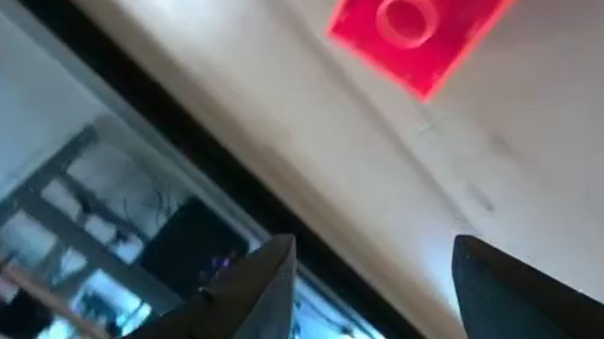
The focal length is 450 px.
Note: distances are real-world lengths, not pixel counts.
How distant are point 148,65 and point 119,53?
15mm

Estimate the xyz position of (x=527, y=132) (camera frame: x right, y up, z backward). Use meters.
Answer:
(0.067, 0.011, -0.128)

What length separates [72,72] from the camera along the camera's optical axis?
0.216 m

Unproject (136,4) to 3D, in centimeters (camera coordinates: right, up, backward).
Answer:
(-6.3, 6.4, -18.0)

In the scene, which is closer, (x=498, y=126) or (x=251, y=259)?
(x=251, y=259)

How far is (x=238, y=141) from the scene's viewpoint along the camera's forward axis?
217 millimetres

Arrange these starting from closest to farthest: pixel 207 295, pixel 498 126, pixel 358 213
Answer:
pixel 207 295
pixel 498 126
pixel 358 213

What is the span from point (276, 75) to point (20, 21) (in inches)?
4.83

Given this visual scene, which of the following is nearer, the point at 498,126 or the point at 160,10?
the point at 498,126

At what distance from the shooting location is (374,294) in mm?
261

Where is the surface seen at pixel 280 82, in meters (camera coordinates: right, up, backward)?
(-0.008, 0.032, -0.170)

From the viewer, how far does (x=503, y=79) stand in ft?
0.393

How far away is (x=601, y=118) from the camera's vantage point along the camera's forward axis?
4.41 inches

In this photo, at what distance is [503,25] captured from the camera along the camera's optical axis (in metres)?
0.109

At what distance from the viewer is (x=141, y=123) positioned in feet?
0.722

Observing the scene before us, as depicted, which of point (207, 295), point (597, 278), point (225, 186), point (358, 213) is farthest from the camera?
point (225, 186)

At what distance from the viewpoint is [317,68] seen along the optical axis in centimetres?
15.4

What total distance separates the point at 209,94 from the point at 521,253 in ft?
0.478

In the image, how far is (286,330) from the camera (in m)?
0.092

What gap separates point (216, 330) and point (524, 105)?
0.103m

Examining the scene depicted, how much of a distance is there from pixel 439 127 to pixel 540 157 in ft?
0.106

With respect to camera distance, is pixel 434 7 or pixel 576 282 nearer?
pixel 434 7

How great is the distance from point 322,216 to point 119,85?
0.113 meters
